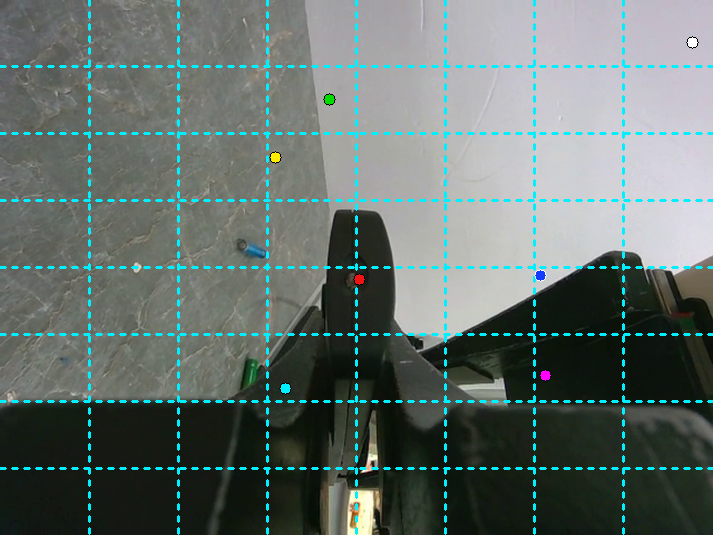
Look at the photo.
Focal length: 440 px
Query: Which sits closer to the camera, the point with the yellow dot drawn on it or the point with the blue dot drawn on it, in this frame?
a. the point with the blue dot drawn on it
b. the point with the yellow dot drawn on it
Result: b. the point with the yellow dot drawn on it
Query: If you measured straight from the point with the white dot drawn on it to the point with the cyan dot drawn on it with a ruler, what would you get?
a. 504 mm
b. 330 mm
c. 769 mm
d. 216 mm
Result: c. 769 mm
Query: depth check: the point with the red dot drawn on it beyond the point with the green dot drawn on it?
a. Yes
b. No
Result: b. No
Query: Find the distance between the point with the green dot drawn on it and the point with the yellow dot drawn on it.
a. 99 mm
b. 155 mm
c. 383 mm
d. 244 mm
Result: d. 244 mm
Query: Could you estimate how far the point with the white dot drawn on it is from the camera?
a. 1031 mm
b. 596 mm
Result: b. 596 mm
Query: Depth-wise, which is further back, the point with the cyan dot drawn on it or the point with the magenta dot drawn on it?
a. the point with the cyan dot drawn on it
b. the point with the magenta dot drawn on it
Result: b. the point with the magenta dot drawn on it
